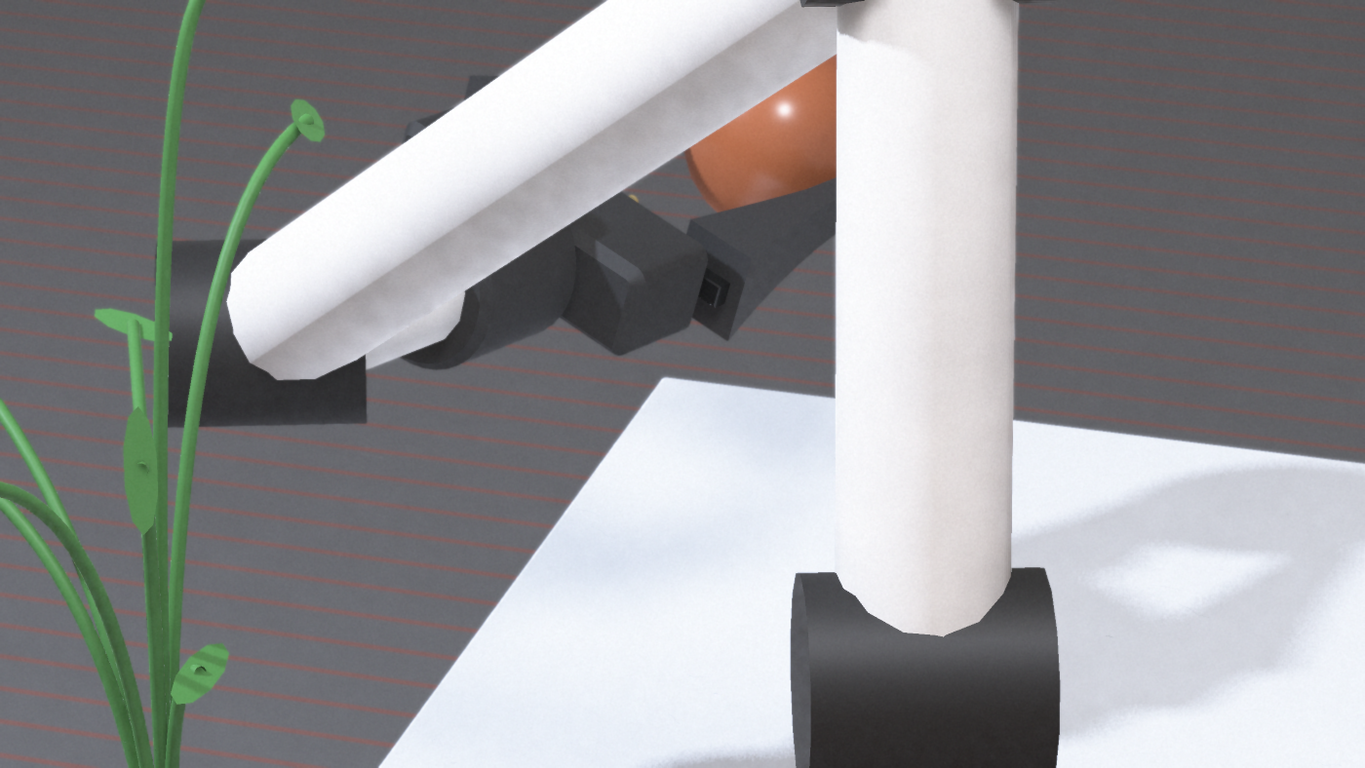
- Determine the distance from point (425, 754) to point (128, 753).
a) 0.2 meters b) 0.1 meters c) 0.3 meters
- c
- Can you tell how far point (107, 757) is from the camera?
a) 1.7 meters b) 3.1 meters c) 5.4 meters
- b
- distance camera point (169, 609)
a) 2.3 meters b) 1.3 meters c) 0.7 meters d) 0.4 meters
- b
- Give me the direct distance from point (169, 609) to point (728, 307).
a) 0.2 meters b) 0.3 meters c) 0.6 meters
- b
- Which is at less depth: point (0, 609) or point (728, 307)?
a) point (0, 609) b) point (728, 307)
- b
- Is point (425, 754) nearer to the camera than point (128, 753), or the other way round?
a) point (425, 754) b) point (128, 753)
- b
